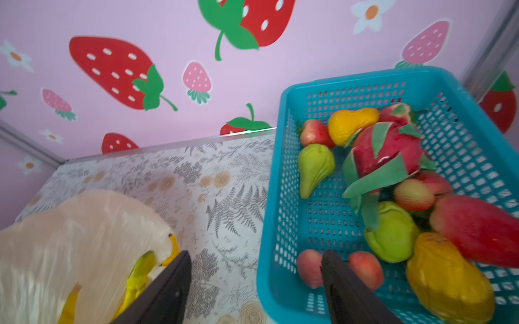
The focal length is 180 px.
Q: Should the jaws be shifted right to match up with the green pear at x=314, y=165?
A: yes
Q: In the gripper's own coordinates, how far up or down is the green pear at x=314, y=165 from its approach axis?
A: down by 5.8 centimetres
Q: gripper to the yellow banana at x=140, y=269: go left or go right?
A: left
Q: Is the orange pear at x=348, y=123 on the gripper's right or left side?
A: right
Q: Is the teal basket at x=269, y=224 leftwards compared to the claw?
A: no
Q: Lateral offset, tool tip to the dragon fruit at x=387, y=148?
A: right by 18.0 centimetres
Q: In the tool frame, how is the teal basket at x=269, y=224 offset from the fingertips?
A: right by 1.8 centimetres / down by 7.6 centimetres / forward by 9.7 centimetres
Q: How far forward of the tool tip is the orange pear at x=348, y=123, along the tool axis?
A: 24.8 centimetres
